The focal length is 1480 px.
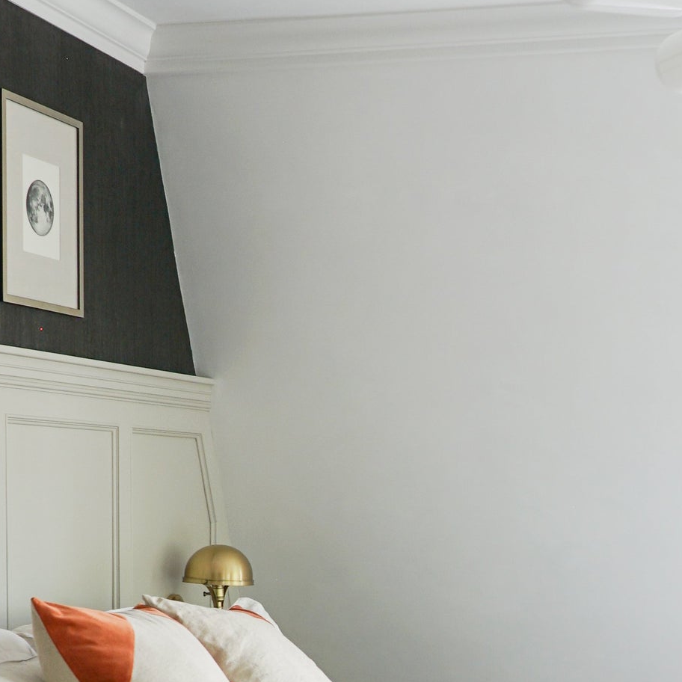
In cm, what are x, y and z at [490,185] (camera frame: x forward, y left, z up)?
(439, -45, 46)

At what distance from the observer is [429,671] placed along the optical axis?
16.5ft

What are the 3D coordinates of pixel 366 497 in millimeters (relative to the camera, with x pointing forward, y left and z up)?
(4828, -83, -503)

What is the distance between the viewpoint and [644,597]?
15.5 ft

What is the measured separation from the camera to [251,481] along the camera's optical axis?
491cm

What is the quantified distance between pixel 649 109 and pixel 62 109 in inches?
64.7

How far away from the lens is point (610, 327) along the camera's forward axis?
4.45 m

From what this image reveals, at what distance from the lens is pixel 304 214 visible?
180 inches

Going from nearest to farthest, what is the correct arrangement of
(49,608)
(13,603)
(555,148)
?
(49,608), (13,603), (555,148)

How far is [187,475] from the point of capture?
469 centimetres

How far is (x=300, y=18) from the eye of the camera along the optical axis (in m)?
4.26

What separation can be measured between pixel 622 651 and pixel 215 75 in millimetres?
2245

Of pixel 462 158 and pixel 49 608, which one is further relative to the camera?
pixel 462 158

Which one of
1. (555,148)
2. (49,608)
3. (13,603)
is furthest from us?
(555,148)

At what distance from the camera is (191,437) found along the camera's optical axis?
186 inches

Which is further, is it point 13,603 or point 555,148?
point 555,148

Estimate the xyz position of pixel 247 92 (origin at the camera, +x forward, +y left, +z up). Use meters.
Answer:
(4.45, 0.28, 0.75)

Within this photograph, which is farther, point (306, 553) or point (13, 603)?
point (306, 553)

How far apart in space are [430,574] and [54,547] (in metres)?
1.47

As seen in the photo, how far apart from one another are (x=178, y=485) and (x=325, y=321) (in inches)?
26.5

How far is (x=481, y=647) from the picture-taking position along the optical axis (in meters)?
4.94

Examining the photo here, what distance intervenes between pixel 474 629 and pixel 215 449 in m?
1.03

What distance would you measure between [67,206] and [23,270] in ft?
0.99
